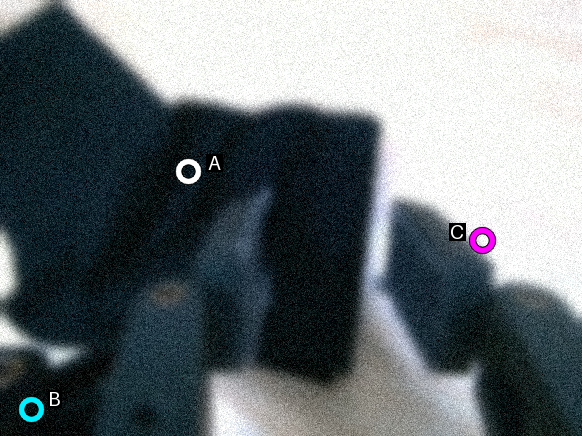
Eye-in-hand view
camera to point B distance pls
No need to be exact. 52mm
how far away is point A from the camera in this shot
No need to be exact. 144mm
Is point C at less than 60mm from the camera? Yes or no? no
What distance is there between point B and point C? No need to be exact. 129mm
